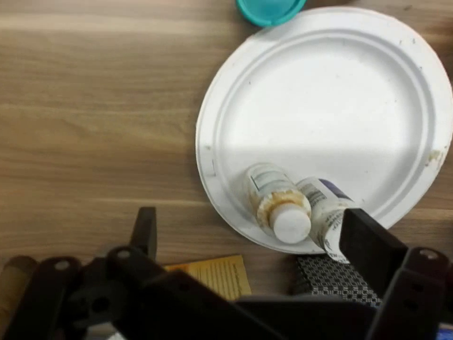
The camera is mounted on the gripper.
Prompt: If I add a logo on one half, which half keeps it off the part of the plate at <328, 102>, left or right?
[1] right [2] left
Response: 2

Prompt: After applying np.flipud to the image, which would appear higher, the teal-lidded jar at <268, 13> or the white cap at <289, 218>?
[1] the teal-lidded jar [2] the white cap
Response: 2

